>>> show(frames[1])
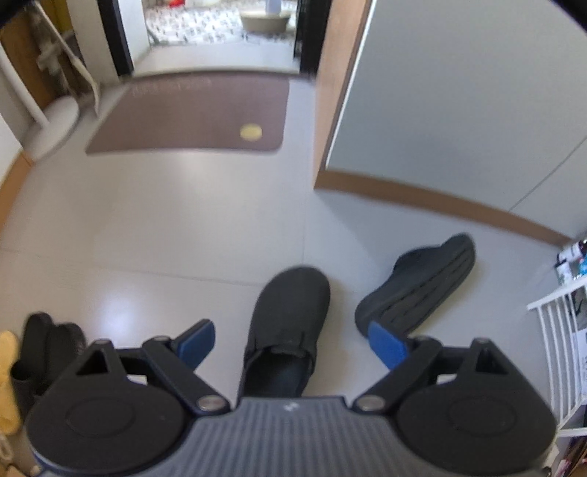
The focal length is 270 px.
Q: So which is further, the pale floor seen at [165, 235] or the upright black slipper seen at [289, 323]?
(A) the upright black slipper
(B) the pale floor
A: (B) the pale floor
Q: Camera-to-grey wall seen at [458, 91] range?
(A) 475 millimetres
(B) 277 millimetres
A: (B) 277 millimetres
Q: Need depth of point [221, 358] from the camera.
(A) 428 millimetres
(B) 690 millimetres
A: (A) 428 millimetres
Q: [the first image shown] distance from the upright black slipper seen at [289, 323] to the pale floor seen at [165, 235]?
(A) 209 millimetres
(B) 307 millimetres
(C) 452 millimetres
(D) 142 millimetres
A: (B) 307 millimetres
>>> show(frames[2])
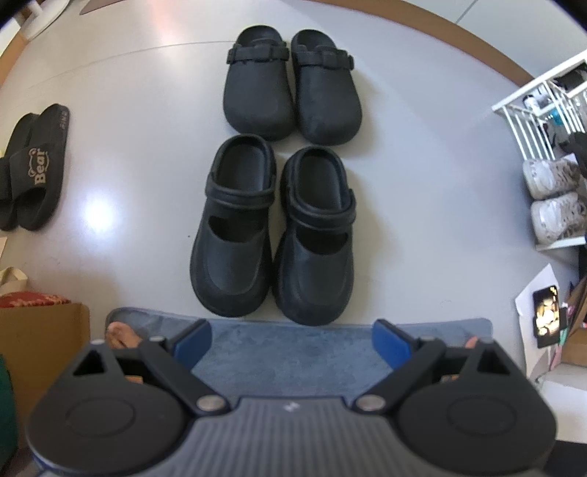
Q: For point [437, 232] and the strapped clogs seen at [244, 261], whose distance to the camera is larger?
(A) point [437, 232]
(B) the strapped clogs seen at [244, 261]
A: (A) point [437, 232]
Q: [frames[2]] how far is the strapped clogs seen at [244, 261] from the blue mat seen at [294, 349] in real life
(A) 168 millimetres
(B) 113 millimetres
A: (A) 168 millimetres
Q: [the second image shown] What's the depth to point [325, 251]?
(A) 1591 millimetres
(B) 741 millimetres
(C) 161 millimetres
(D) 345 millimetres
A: (D) 345 millimetres
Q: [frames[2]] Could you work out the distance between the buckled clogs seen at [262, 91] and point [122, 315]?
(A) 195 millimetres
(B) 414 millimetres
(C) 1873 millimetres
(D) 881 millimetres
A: (B) 414 millimetres
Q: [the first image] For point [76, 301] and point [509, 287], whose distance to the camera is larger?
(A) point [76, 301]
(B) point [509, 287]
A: (B) point [509, 287]
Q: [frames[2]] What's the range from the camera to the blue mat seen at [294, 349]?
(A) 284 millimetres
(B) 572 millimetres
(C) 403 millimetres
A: (C) 403 millimetres
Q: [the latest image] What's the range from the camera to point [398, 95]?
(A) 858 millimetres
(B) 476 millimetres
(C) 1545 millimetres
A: (B) 476 millimetres
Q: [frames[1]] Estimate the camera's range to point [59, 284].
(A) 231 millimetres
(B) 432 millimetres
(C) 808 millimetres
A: (B) 432 millimetres
